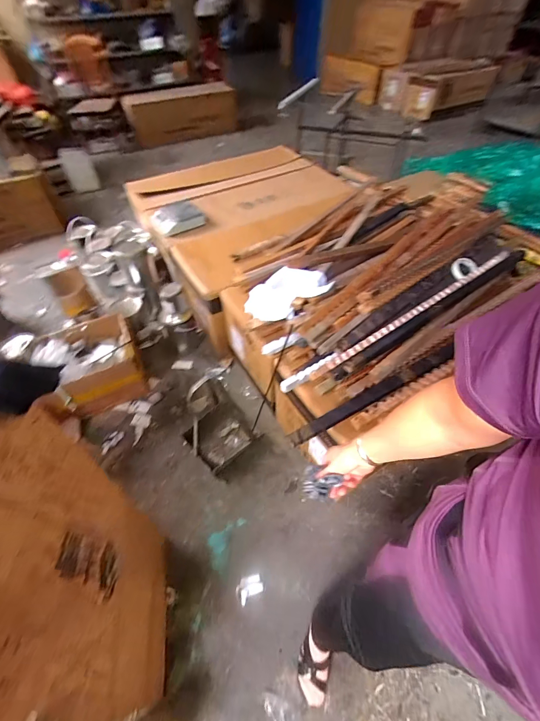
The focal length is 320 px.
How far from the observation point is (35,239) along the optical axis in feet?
7.040

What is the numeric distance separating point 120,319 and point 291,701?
1.412 m

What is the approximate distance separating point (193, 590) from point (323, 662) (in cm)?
41.8

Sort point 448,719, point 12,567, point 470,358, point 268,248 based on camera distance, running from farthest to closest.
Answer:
point 268,248 → point 448,719 → point 12,567 → point 470,358

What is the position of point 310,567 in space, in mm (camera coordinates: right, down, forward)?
(134, 683, 1060)

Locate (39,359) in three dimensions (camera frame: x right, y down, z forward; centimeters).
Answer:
(-91.3, -0.3, 127.6)

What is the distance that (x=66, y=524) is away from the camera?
0.562m

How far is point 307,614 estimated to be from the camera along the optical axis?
0.988 m

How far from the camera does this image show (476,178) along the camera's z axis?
6.771ft

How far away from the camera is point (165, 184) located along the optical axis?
2198mm

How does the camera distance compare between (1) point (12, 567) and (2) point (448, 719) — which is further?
(2) point (448, 719)

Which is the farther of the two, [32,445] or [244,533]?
[244,533]

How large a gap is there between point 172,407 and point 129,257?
73.3cm

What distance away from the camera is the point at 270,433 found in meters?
1.331

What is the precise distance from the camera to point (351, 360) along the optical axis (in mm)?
950

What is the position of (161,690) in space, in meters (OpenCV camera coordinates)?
(-0.290, 0.886, 0.864)

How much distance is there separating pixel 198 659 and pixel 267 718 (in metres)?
0.231

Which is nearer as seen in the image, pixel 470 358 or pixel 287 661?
pixel 470 358

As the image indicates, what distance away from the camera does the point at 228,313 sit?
132.8 cm

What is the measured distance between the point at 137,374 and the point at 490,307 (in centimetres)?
141.2

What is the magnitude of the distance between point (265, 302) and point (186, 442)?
0.661m

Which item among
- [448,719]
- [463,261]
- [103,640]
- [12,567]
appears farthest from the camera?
[463,261]

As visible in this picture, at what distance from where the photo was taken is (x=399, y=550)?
0.412 metres
